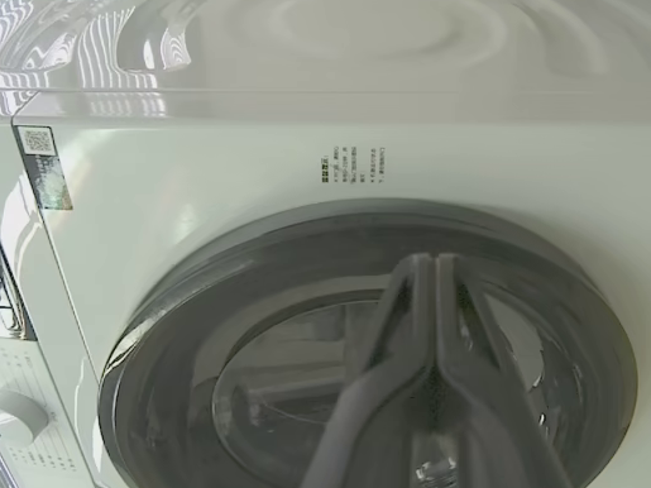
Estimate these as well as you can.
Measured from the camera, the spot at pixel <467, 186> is 0.446 m away.
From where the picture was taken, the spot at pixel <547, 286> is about 0.453 m away.
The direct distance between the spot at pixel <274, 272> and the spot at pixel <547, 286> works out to 0.203 m.
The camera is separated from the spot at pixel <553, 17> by 0.603 m.
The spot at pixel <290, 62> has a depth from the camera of 0.504 m.
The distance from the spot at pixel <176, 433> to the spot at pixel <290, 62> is 0.342 m.
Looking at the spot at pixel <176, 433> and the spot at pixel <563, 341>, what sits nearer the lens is the spot at pixel <563, 341>.
